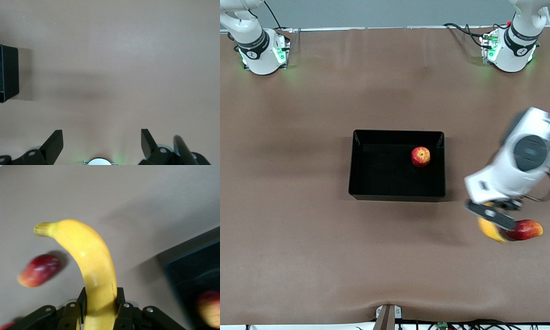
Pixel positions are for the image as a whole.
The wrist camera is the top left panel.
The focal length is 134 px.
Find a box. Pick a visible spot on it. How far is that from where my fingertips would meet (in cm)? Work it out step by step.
Where the fingertips would meet: at (102, 131), depth ≈ 16.4 cm
Box: at (8, 74), depth ≈ 55.8 cm
Forward = object depth - fingertip depth = 55.8 - 16.4 = 39.4 cm
Right of the fingertips ≈ -42.2 cm
Down from the fingertips ≈ -9.8 cm
Distance = √(forward² + right² + down²) = √(39.4² + (-42.2)² + (-9.8)²) = 58.6 cm
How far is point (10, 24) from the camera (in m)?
0.595
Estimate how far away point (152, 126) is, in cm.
68.3
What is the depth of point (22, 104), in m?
0.672
